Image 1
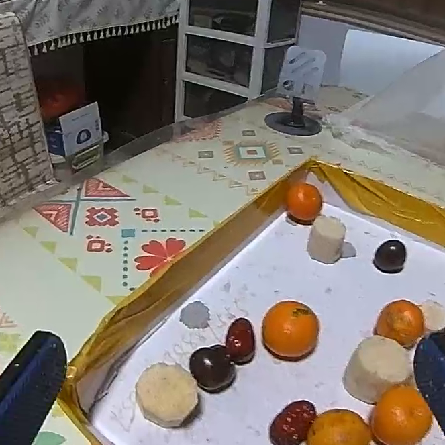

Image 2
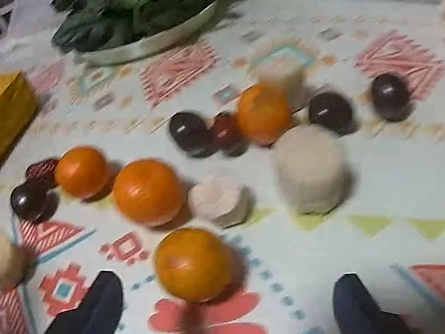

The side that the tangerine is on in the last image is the left.
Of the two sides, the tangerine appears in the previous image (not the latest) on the right.
